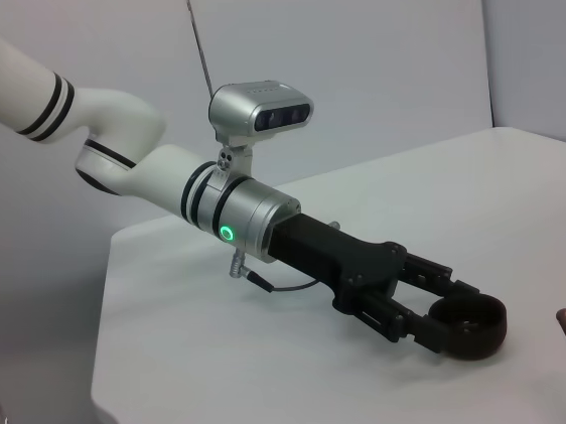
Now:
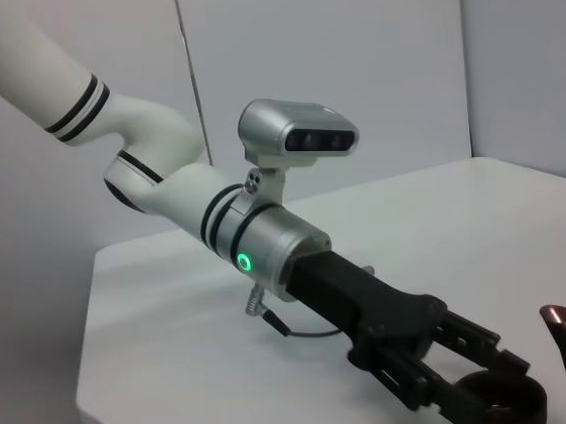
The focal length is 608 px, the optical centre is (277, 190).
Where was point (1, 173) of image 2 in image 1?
[13, 160]
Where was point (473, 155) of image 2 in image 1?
[494, 125]
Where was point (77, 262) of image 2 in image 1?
[93, 245]
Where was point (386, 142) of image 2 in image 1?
[403, 115]
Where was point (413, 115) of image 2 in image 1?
[431, 86]
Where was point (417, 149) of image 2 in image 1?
[435, 121]
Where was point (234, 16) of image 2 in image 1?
out of view
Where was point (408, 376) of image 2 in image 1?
moved
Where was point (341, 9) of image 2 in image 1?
out of view
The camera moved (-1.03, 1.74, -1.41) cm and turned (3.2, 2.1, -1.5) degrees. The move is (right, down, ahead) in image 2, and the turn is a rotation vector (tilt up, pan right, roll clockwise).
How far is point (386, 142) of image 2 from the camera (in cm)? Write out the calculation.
Match in image 1: (403, 115)
Lens distortion: small
With the camera's turn undone = (403, 115) rotated by (-3.2, -2.1, 1.5) degrees = (381, 153)
Disparity in y = 153 - 142 = 11 px
Pixels from centre = 153 - 190 = -37 px
Depth = (focal length * move down - pixels from centre * move ahead) / disparity = (608 * 1.74 - (-37) * (-1.41)) / 11 = (1057.92 - 52.17) / 11 = 1005.75 / 11 = 91.4 cm
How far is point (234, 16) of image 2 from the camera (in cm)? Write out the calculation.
Match in image 1: out of view, so can't triangulate
Depth by eye ≈ 80.4 cm
